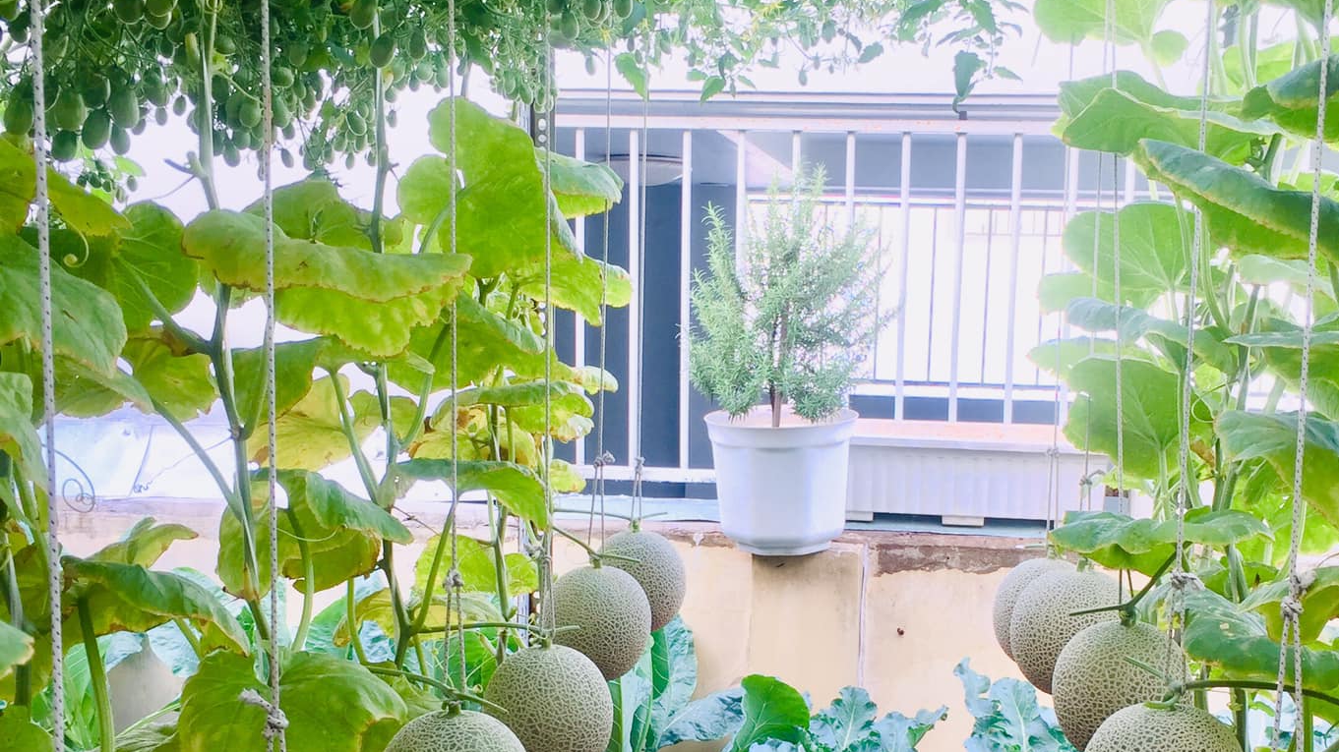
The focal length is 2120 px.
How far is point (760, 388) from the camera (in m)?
3.354
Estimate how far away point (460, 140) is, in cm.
193.2
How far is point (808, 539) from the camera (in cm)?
333.2
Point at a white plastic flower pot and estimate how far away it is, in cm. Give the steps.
Location: (780, 482)
Endpoints: (760, 411), (803, 551)
Apparent span = sqrt((803 - 760)**2 + (551 - 411)**2) = 146 px
True span ~ 23.0 cm
Distance from the camera = focal length * true span / apparent span = 2120 * 23.0 / 146 = 334.0 cm
